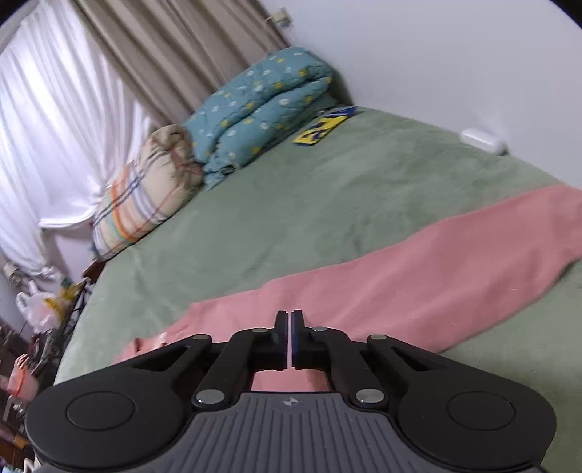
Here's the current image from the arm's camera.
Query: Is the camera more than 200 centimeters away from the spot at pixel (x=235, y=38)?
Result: no
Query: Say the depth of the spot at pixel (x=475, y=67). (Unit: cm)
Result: 29.5 centimeters
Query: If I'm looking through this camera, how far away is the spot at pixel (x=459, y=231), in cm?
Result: 27.2 centimeters
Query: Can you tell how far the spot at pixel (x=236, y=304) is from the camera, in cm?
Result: 40.2 centimeters
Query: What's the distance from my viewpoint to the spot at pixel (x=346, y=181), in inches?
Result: 20.0 inches
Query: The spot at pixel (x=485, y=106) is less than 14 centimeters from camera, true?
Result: no
